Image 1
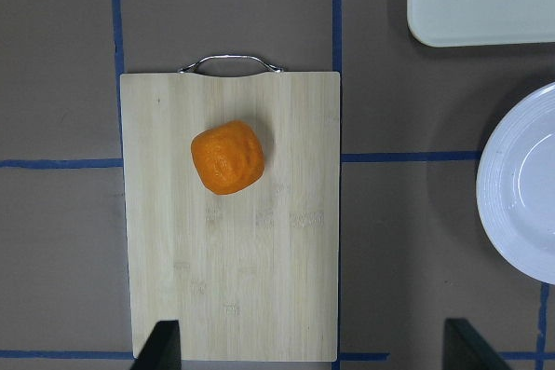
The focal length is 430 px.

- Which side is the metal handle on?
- Left.
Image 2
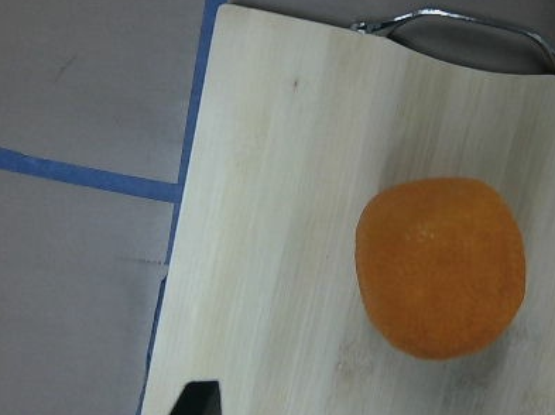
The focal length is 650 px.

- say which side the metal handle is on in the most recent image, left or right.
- Right.
